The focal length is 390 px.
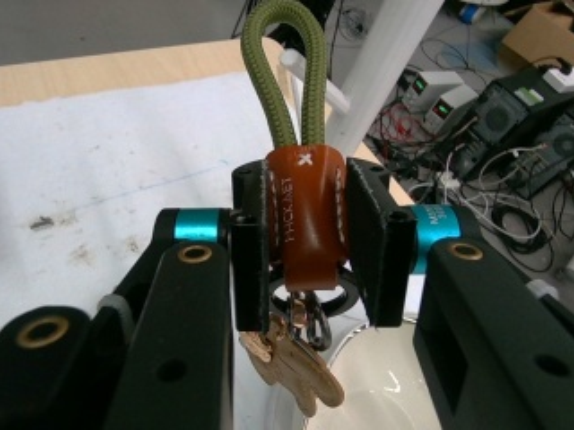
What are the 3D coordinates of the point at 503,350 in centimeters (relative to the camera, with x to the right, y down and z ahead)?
(2.8, 1.8, 5.2)

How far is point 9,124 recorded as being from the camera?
349 mm

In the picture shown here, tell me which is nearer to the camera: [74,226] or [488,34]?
[74,226]

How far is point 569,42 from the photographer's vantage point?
6.435 feet

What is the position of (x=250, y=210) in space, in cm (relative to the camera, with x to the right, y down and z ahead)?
(-0.8, -0.1, 8.6)

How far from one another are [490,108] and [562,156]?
0.310m

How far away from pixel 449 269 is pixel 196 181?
0.323 metres

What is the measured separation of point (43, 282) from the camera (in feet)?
0.914

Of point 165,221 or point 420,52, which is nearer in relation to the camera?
point 165,221

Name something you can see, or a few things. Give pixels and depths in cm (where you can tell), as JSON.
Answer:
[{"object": "white bowl", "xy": [361, 395], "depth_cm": 25.4}, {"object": "small tan charm", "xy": [296, 368]}, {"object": "keychain", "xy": [304, 219], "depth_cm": 10.5}]

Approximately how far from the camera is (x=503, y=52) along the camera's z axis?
7.390ft

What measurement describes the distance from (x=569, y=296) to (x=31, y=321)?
1.618 meters

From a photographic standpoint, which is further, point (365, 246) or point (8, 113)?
point (8, 113)

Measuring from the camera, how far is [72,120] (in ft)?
1.218

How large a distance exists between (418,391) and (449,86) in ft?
5.253

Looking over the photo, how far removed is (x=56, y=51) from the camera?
1321 mm

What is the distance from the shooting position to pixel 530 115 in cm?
125.6

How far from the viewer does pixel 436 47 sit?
2145 millimetres
